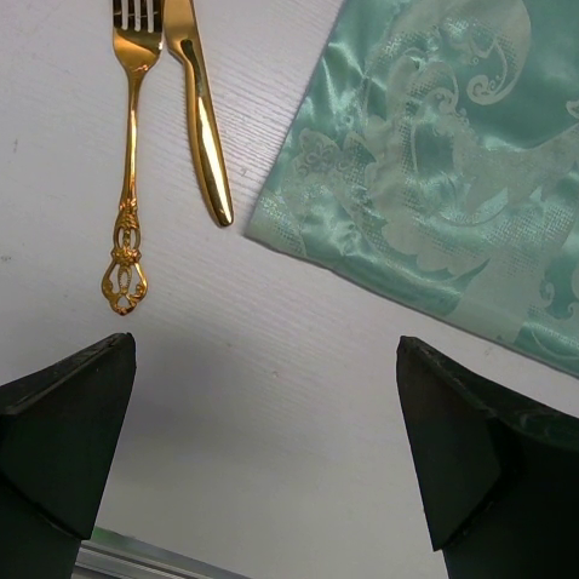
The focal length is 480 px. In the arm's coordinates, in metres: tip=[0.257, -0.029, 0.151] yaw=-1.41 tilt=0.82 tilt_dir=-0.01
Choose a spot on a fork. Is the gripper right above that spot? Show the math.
Fork: at (137, 46)
Spot straight below the gripper: (231, 302)
Gap right in the image ≈ -0.052 m
Gap up in the image ≈ 0.143 m
Image right, in the arm's axes = (cos(yaw), sin(yaw)) = (cos(-1.41), sin(-1.41)) = (0.160, -0.987)
Image up, in the arm's axes = (-sin(yaw), cos(yaw)) = (0.987, 0.160)
Move = gap right × image right + gap up × image up = -0.052 × (0.160, -0.987) + 0.143 × (0.987, 0.160) = (0.133, 0.074) m
Goal = tip + move = (0.257, -0.029) + (0.133, 0.074) = (0.390, 0.045) m
Distance to move = √(0.133² + 0.074²) = 0.152 m
Lined up (within 0.02 m)? 0.152 ≥ 0.02, so no
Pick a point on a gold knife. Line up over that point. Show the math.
Gold knife: at (181, 27)
Spot straight below the gripper: (231, 302)
Gap right in the image ≈ -0.028 m
Gap up in the image ≈ 0.156 m
Image right, in the arm's axes = (cos(yaw), sin(yaw)) = (cos(-1.41), sin(-1.41)) = (0.160, -0.987)
Image up, in the arm's axes = (-sin(yaw), cos(yaw)) = (0.987, 0.160)
Move = gap right × image right + gap up × image up = -0.028 × (0.160, -0.987) + 0.156 × (0.987, 0.160) = (0.149, 0.053) m
Goal = tip + move = (0.257, -0.029) + (0.149, 0.053) = (0.406, 0.024) m
Distance to move = √(0.149² + 0.053²) = 0.158 m
Lined up before the move (within 0.02 m)? 0.158 ≥ 0.02, so no
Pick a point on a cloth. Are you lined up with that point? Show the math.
Cloth: at (465, 167)
Spot straight below the gripper: (231, 302)
Gap right in the image ≈ 0.142 m
Gap up in the image ≈ 0.082 m
Image right, in the arm's axes = (cos(yaw), sin(yaw)) = (cos(-1.41), sin(-1.41)) = (0.160, -0.987)
Image up, in the arm's axes = (-sin(yaw), cos(yaw)) = (0.987, 0.160)
Move = gap right × image right + gap up × image up = 0.142 × (0.160, -0.987) + 0.082 × (0.987, 0.160) = (0.104, -0.127) m
Goal = tip + move = (0.257, -0.029) + (0.104, -0.127) = (0.361, -0.156) m
Distance to move = √(0.104² + (-0.127)²) = 0.164 m
Lined up (within 0.02 m)? 0.164 ≥ 0.02, so no
